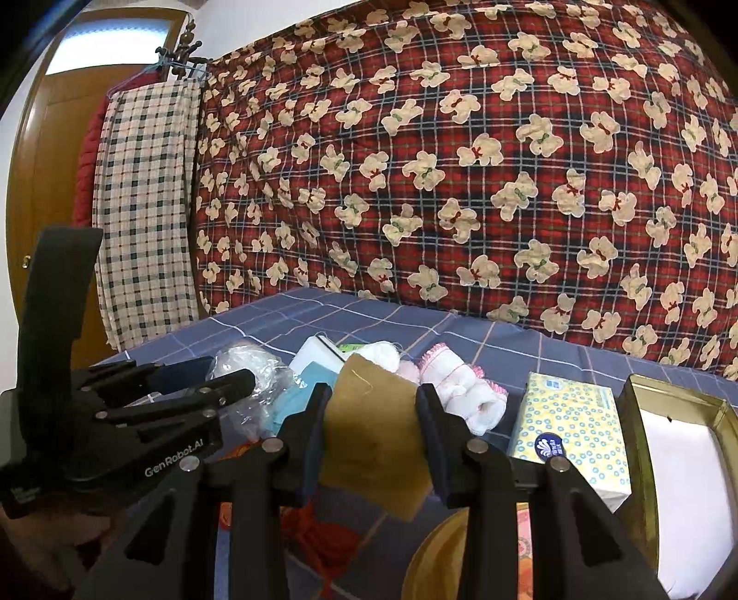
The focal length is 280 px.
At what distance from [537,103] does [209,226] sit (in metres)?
0.939

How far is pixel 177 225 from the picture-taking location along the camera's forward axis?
2.451 ft

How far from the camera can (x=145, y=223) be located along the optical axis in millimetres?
677

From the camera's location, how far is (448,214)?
17.24 inches

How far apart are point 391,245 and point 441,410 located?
1.452ft

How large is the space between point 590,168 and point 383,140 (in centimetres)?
36.1

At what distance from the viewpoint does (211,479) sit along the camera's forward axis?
63mm

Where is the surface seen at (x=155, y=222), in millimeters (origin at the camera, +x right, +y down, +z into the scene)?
(-722, -318, 696)

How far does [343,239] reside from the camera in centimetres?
56.2

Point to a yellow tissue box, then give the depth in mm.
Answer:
(572,429), 150 mm

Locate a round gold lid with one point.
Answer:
(438, 563)

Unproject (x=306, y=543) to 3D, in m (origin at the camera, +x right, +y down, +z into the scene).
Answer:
(-0.036, 0.122, 0.114)

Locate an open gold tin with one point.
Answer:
(632, 416)

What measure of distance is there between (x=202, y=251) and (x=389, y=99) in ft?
2.453

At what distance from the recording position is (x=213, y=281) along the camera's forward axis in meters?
0.831

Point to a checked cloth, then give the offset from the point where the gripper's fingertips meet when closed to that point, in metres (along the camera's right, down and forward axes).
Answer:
[143, 222], offset (-0.760, -0.354, 0.541)

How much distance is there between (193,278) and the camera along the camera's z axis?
82.6 cm

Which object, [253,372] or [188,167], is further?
[188,167]

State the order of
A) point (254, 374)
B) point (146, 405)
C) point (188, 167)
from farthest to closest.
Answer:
point (188, 167) > point (254, 374) > point (146, 405)

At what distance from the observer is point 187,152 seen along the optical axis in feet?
2.253

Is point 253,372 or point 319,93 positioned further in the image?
point 319,93
